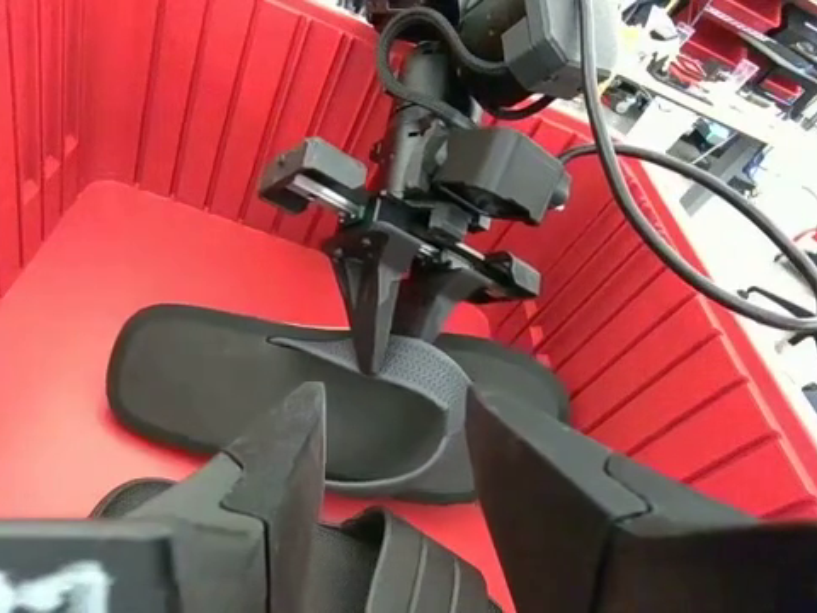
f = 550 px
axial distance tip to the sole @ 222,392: 19.0 cm
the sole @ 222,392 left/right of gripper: left
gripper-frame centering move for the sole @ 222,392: left: 8.1 cm / down: 10.4 cm
